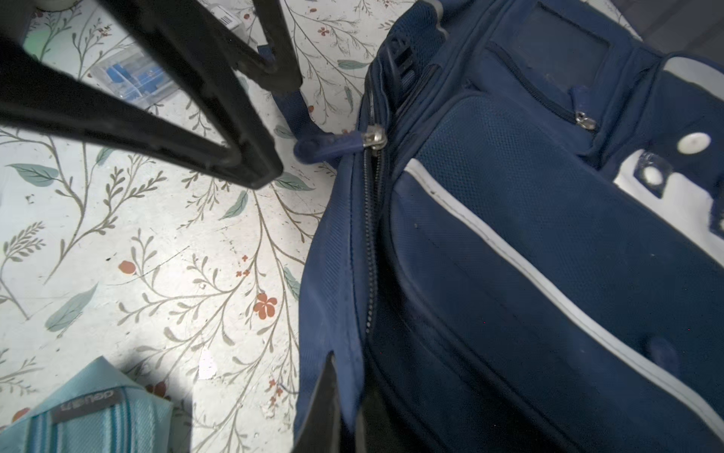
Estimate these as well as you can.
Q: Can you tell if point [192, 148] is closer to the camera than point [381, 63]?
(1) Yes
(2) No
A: 1
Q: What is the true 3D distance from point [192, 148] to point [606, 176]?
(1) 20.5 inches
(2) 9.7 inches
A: 2
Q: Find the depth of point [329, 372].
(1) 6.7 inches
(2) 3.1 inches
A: 2
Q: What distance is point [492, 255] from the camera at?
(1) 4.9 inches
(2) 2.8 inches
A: 1
